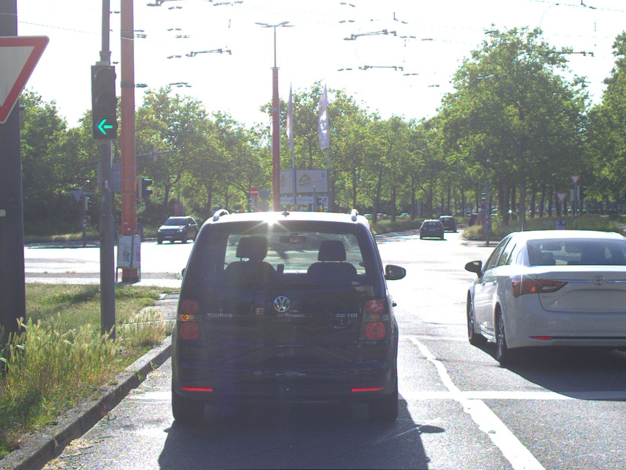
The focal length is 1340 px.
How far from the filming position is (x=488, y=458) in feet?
28.8

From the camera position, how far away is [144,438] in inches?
379

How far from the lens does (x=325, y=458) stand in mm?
8886

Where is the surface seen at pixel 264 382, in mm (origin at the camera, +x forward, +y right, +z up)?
(9358, -339, -1024)

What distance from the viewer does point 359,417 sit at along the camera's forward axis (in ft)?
30.6

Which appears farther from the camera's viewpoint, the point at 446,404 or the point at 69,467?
the point at 446,404

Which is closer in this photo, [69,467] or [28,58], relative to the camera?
[69,467]

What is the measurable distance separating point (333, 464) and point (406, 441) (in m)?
1.11

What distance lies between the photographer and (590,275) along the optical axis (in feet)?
43.8

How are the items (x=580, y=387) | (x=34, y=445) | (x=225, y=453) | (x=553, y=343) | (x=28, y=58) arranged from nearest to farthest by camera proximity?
(x=34, y=445)
(x=225, y=453)
(x=28, y=58)
(x=580, y=387)
(x=553, y=343)

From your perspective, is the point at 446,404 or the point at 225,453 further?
the point at 446,404

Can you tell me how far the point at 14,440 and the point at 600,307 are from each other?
706cm

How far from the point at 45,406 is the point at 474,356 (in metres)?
6.99

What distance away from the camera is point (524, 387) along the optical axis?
1263 centimetres

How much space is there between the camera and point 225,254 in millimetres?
11372

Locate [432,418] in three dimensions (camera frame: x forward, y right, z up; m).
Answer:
(10.70, 0.96, -1.45)

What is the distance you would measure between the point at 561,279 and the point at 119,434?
214 inches

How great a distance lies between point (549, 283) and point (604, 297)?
0.56 m

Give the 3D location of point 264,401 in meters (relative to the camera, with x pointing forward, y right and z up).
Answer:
(9.38, -0.34, -1.16)

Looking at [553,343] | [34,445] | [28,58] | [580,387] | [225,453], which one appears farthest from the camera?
[553,343]

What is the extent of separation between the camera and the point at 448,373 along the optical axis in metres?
13.8

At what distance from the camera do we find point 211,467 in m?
8.69

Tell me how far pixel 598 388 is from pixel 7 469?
21.5 feet
